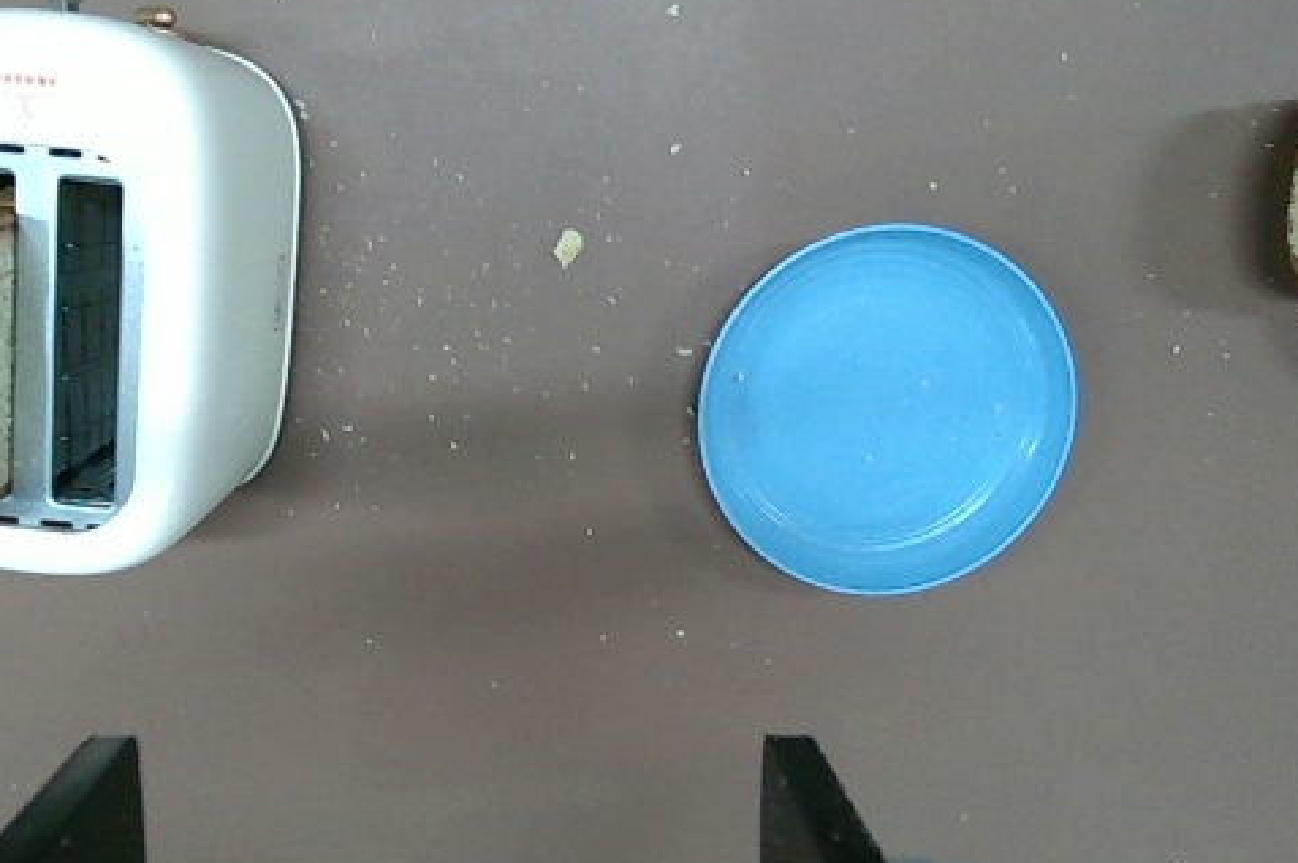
i need the depth for the toaster
Use centimeters.
39.0 cm
What would you say the width of the blue plate is (centimeters)?
19.7 cm
